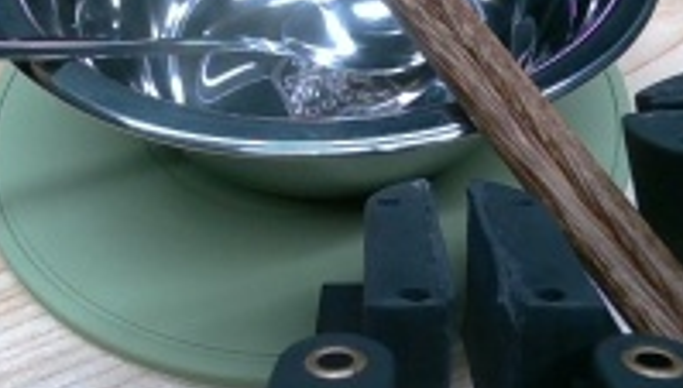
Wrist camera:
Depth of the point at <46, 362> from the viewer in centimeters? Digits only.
15

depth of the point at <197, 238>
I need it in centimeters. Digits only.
16

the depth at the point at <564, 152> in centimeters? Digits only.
10

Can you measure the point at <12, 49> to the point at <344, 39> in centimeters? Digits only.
9

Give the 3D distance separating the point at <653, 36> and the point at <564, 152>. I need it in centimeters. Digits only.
13

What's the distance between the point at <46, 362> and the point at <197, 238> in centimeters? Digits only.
4

